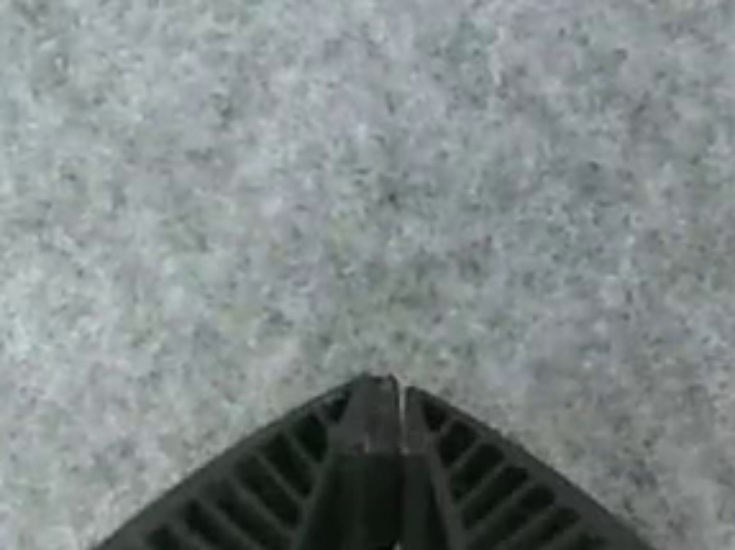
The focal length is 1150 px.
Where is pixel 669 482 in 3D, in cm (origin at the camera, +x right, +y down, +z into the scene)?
(3.6, 2.5, 13.6)

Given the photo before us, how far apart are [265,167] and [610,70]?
0.04 metres

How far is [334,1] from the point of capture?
0.14 m

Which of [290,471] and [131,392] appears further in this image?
[131,392]

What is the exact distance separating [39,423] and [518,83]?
7.1cm

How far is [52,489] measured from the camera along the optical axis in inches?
5.68

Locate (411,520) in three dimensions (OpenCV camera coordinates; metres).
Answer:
(0.004, 0.025, 0.117)

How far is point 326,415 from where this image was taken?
123mm

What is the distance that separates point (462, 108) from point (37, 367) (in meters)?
0.06

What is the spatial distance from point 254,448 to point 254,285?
32 mm

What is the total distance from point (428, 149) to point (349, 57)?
1.5cm

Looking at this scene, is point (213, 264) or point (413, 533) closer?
point (413, 533)

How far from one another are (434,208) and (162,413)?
1.62 inches

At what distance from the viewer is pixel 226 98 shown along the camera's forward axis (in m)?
0.14

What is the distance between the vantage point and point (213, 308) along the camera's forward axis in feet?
0.47

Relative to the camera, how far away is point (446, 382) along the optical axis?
0.14 meters

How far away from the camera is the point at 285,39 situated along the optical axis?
0.14 meters

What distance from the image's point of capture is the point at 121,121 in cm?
14.6

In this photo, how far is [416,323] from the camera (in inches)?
5.55

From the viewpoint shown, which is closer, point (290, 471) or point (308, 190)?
point (290, 471)

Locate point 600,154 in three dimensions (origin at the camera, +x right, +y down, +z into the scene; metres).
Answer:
(0.029, -0.015, 0.140)
